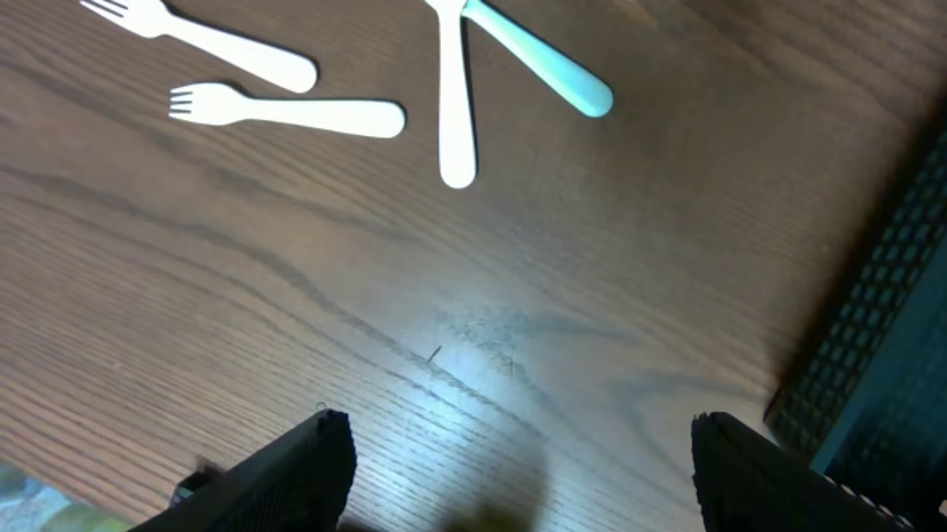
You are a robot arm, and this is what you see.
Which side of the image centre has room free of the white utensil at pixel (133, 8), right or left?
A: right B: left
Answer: A
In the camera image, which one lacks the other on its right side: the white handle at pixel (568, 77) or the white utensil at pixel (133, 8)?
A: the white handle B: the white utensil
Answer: A
